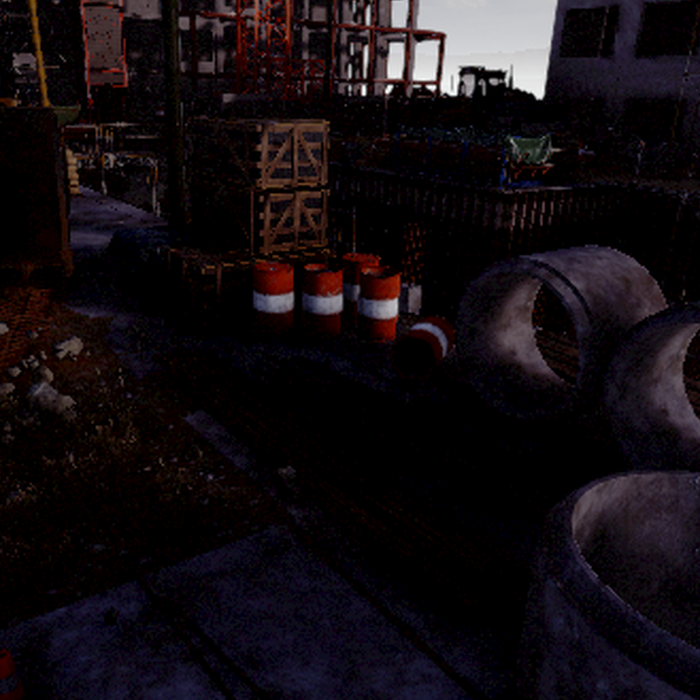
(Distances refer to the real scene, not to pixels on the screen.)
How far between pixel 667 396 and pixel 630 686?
4.48m

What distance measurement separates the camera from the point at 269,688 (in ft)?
12.6

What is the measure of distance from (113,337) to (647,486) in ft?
22.9

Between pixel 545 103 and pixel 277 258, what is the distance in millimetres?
31131

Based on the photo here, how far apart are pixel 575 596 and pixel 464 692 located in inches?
51.4

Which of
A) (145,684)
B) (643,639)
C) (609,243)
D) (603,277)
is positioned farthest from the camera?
(609,243)

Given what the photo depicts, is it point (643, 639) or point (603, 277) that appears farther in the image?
point (603, 277)

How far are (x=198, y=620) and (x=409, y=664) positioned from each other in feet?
4.37

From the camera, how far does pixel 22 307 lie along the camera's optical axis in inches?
361

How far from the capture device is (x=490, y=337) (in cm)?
774

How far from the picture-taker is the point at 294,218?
9929mm

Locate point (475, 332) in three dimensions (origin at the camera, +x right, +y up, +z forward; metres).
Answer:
(1.33, 0.19, 7.60)

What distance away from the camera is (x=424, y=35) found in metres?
62.0

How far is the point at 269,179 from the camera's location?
952 centimetres

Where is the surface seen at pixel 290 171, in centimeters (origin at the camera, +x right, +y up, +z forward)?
(-90, 257, 973)

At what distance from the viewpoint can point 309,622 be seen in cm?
433

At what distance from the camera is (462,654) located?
4197 mm

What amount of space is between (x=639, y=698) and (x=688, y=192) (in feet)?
85.3

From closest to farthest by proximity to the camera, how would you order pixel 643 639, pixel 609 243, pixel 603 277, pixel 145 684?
pixel 643 639
pixel 145 684
pixel 603 277
pixel 609 243

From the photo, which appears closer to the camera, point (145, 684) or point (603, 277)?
point (145, 684)

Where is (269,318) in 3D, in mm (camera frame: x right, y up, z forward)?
(-1135, 434, 9145)

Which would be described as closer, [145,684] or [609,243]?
[145,684]

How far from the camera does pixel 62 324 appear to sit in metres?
8.95
